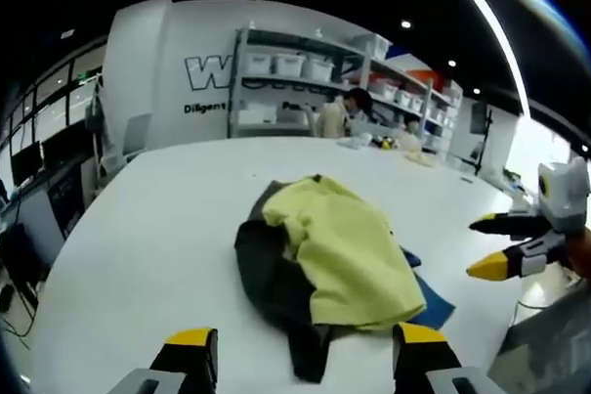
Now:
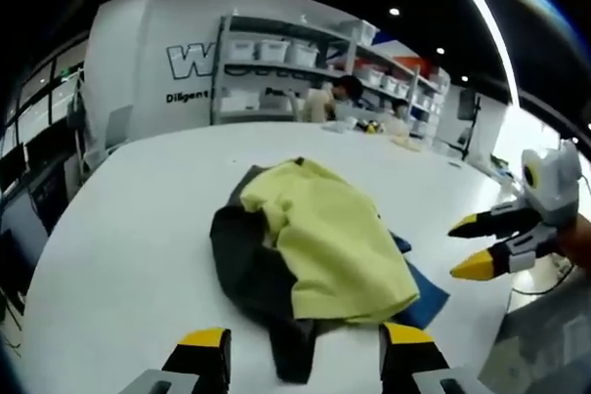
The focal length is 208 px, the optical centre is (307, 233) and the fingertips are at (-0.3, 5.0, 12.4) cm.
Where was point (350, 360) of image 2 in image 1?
[361, 363]
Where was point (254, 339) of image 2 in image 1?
[274, 342]
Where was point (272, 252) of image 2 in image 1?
[292, 264]
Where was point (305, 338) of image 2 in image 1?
[321, 341]
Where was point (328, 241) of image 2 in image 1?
[344, 255]
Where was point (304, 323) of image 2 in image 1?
[321, 327]
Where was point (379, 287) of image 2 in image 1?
[389, 298]
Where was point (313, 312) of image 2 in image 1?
[328, 318]
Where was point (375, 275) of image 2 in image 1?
[386, 286]
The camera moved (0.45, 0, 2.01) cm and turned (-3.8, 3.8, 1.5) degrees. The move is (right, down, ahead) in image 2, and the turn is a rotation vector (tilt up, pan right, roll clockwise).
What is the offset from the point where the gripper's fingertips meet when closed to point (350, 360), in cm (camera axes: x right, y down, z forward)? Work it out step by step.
In image 1: (361, 363)
Lens distortion: too large to triangulate
Estimated depth ≈ 15.2 cm
Right of the camera ≈ 3.7 cm
Down from the camera ≈ 10.8 cm
Offset = (right, down, depth) − fingertips = (3.7, 10.8, 15.2) − (-0.3, 5.0, 12.4) = (4.0, 5.8, 2.8) cm
Between the fingers? no
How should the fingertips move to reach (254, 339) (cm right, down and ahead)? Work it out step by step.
In image 1: (274, 342)
Lens distortion: large, but it mostly cancels out here
Without the rotation = (274, 342) rotated by (3.8, -3.8, -1.5) degrees = (264, 327)
Parallax in y = 327 − 339 = -12 px
Pixels from centre = 327 − 233 = 94 px
Depth = (focal length × move down − pixels from centre × move ahead) / parallax = (208 × 0 − 94 × 2.01) / (-12) = (0 − 188.94) / (-12) = -188.94 / (-12) = 15.7 cm
Right of the camera ≈ -4.5 cm
Down from the camera ≈ 9.0 cm
Offset = (right, down, depth) − fingertips = (-4.5, 9.0, 15.7) − (-0.3, 5.0, 12.4) = (-4.2, 4.0, 3.3) cm
Between the fingers? no
